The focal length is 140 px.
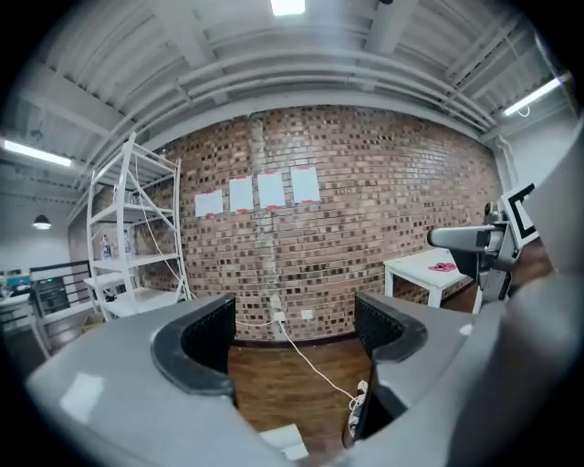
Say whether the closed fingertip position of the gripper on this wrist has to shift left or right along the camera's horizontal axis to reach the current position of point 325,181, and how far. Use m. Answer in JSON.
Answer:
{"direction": "right", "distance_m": 0.253}

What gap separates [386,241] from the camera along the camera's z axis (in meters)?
1.08

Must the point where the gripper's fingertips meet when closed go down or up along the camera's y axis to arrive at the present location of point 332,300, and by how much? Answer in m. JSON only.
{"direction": "down", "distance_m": 0.564}

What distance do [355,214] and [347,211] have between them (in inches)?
3.08

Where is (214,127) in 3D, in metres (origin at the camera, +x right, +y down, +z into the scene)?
(-0.830, -1.074, 1.128)

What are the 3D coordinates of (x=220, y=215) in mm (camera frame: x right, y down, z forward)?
(-644, -120, 1116)

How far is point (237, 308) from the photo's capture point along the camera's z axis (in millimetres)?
1104

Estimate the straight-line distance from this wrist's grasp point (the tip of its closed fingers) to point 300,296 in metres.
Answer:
1.12

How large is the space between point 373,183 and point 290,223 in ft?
2.68

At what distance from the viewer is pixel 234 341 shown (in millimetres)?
1088

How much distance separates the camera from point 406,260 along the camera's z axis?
0.97 m

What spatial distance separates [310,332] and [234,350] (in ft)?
2.52

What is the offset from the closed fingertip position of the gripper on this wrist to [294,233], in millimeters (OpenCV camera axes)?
(-6, -16, 993)

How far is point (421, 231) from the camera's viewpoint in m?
1.07

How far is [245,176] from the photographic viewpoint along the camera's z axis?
1.11 meters

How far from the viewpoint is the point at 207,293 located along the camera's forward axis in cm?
111.2

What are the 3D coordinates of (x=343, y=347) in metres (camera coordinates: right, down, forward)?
(0.448, 1.077, 0.977)

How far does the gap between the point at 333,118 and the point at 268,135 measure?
657 millimetres

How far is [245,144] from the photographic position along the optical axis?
111.7 centimetres

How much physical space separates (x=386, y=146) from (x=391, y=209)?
2.106 ft

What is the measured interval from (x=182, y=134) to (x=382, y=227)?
7.623 ft

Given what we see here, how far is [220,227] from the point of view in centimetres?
111.5
